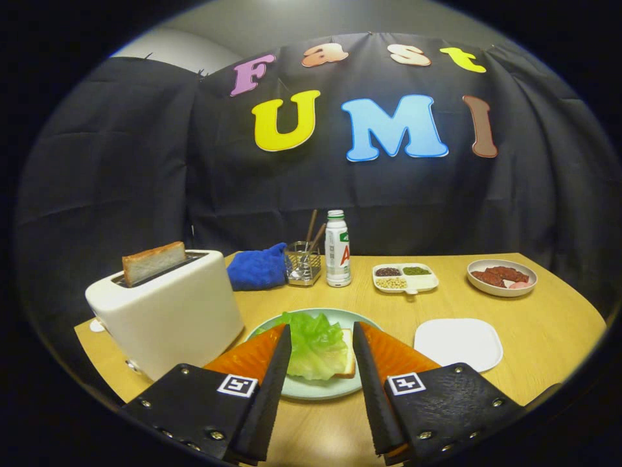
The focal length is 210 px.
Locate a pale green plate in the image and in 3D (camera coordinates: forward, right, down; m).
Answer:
(319,388), at (0.191, 0.005, 0.214)

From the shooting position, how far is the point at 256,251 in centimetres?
62.3

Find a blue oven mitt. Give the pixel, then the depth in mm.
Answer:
[257, 266], 550 mm

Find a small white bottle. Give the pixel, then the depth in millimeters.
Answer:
[337, 248], 494 millimeters

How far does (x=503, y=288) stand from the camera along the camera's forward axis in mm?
300

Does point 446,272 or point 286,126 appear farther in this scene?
point 286,126

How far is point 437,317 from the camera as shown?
0.315 meters

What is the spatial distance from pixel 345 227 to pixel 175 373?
46.8 cm

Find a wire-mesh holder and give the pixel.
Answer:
(302,263)

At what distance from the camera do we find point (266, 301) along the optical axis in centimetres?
46.8

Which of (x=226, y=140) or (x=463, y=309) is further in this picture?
(x=226, y=140)

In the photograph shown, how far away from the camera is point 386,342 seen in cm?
10.5

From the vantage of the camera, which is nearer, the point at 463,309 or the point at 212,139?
the point at 463,309

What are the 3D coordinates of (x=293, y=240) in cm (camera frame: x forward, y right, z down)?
(84.3, -7.1, 3.4)

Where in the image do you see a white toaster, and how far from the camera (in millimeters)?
[170,317], 188 millimeters

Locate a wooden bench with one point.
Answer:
(552, 324)

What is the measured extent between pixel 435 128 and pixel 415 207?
0.354 meters

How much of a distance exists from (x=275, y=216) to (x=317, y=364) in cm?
70.9

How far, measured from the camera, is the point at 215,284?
276mm

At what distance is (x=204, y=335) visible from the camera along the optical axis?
0.773 ft

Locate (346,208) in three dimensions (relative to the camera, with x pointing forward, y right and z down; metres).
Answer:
(0.746, 0.127, -0.103)

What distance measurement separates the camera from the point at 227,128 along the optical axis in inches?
33.95

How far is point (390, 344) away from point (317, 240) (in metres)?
0.482
